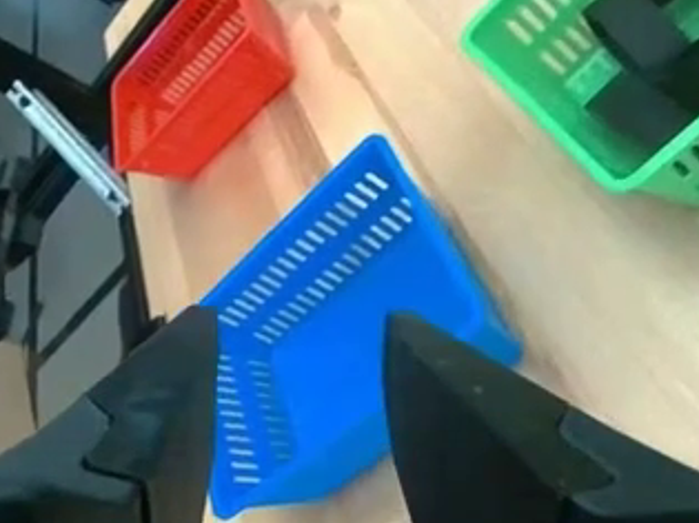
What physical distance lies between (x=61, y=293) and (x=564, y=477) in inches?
105.30

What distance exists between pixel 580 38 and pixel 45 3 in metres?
4.069

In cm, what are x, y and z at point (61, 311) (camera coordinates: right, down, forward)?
(-103.2, 18.2, 246.2)

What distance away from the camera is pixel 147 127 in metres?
0.553

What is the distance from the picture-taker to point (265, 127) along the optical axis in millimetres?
495

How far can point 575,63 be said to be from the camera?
328 mm

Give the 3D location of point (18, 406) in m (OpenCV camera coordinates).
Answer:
(-1.129, 0.501, 2.345)

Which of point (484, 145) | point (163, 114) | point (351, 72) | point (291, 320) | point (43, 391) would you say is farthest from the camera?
point (43, 391)

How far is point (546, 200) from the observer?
328 mm

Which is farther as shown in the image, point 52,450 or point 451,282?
point 451,282

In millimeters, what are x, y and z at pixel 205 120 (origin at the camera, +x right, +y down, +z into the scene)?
(-101, -99, 490)

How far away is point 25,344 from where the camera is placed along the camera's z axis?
2583 mm

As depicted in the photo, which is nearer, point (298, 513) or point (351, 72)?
point (298, 513)

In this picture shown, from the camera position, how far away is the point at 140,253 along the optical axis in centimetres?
55.5

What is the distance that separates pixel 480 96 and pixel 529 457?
1.062ft

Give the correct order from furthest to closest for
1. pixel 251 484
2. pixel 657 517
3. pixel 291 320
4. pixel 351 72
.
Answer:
pixel 351 72, pixel 291 320, pixel 251 484, pixel 657 517

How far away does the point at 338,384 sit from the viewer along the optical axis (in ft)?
1.209

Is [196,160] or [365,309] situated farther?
[196,160]

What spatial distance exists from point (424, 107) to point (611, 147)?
0.424ft

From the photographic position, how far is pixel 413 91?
405 millimetres

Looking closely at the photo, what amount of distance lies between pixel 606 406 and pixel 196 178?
0.346 metres

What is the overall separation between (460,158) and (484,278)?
0.067 meters

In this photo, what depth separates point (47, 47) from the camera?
3457mm
